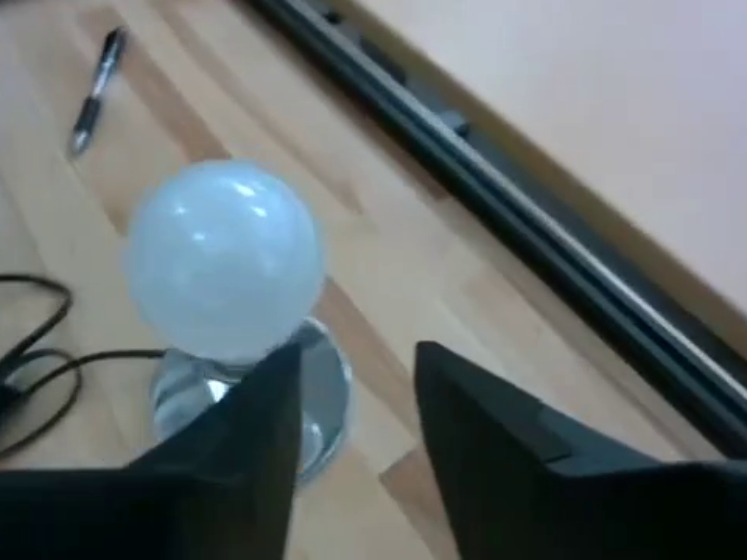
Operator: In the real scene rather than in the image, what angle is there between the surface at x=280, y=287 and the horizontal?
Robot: 57 deg
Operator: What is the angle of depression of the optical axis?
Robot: 58 deg
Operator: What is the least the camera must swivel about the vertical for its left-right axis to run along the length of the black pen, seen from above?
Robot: 89 deg
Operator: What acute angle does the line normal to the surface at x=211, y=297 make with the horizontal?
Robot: 39 deg
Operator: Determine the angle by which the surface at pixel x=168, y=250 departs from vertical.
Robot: 58 deg
